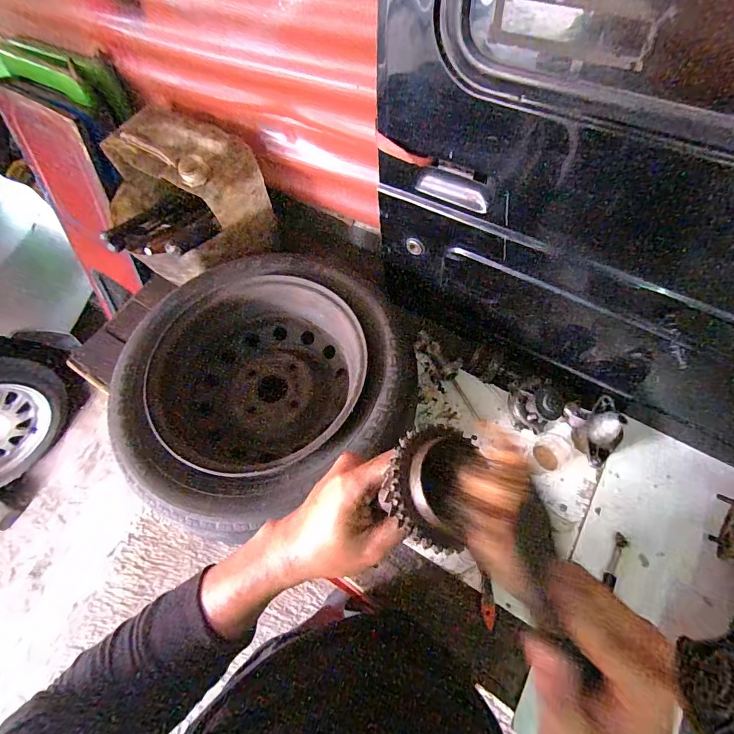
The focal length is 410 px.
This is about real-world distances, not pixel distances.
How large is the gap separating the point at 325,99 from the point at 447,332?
491 mm

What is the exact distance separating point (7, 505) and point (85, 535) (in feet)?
1.13

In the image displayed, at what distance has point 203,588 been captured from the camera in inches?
12.54

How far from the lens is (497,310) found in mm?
763

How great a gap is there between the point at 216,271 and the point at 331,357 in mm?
276

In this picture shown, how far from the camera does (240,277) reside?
79.9 cm

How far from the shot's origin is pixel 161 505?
61.2 cm

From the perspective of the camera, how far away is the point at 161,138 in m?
0.82

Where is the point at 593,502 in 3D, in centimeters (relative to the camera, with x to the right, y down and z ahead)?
(40.4, 24.1, 73.2)

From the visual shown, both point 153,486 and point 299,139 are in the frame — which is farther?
point 299,139

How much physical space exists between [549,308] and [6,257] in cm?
152.3

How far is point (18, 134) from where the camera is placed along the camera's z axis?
0.95 m

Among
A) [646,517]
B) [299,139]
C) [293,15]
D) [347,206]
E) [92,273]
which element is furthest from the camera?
[92,273]

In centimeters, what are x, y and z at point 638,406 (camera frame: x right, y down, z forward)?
(51.0, 7.5, 76.9)

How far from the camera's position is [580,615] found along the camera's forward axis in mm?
205

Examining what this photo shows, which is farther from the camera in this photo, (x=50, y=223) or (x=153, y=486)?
(x=50, y=223)

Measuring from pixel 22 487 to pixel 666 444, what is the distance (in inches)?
81.13

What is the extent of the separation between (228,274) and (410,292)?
1.155ft

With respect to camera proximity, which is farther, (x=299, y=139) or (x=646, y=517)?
(x=299, y=139)

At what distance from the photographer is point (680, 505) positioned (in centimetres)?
69.7

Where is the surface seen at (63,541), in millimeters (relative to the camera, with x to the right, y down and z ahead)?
(-1101, 633, 1489)

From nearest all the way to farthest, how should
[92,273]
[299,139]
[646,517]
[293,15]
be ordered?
[293,15] → [646,517] → [299,139] → [92,273]

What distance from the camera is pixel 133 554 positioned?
1.33 metres
